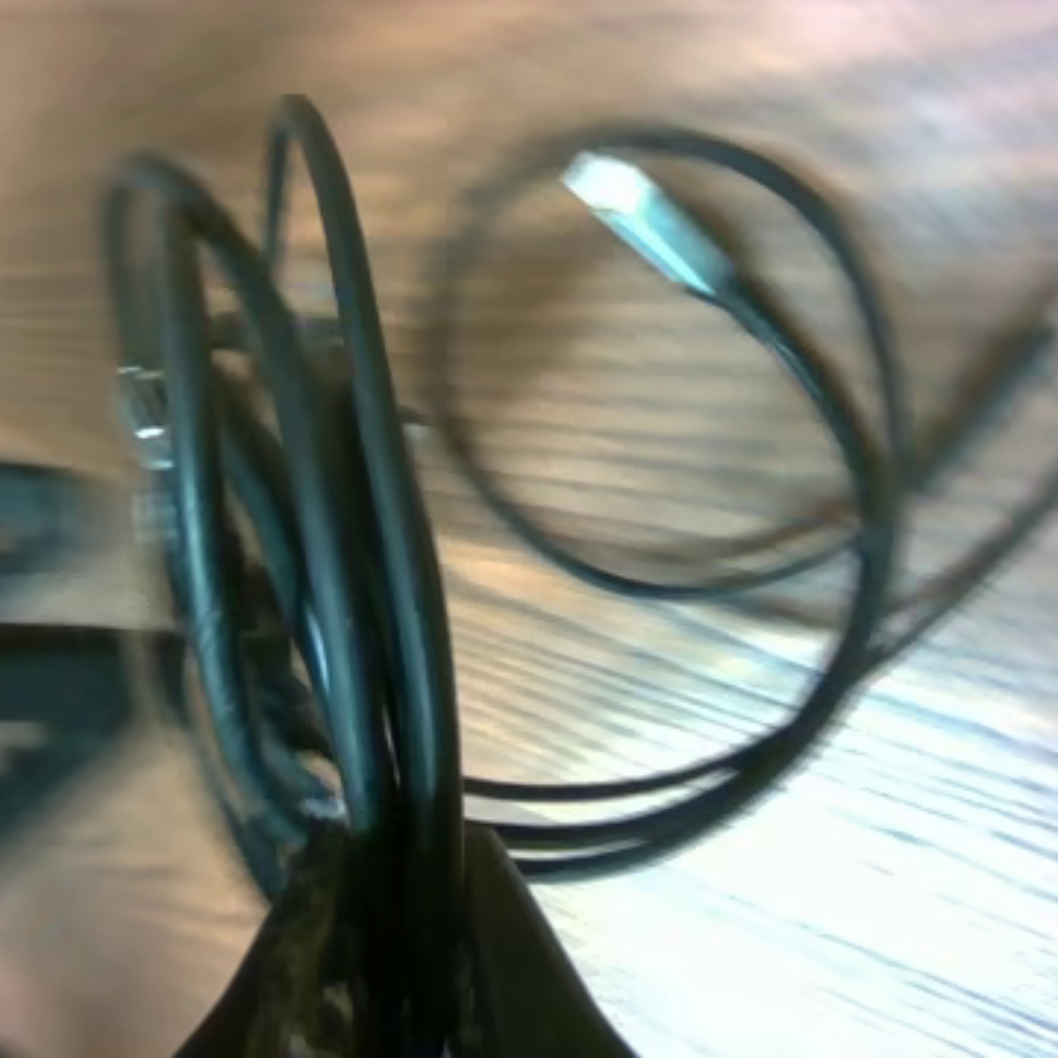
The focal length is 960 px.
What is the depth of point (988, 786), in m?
0.190
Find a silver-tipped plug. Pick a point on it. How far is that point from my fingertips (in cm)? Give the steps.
Where the fingertips would meet: at (436, 875), depth: about 9.5 cm
Silver-tipped plug: at (606, 180), depth: about 19.1 cm
Ahead = object depth - fingertip depth = 19.1 - 9.5 = 9.6 cm
Right of the fingertips: about 3.4 cm
Down from the fingertips: about -10.4 cm
Total distance = sqrt(ahead^2 + right^2 + down^2) = sqrt(9.6^2 + 3.4^2 + (-10.4)^2) = 14.6 cm
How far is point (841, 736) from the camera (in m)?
0.202
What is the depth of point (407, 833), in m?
0.084
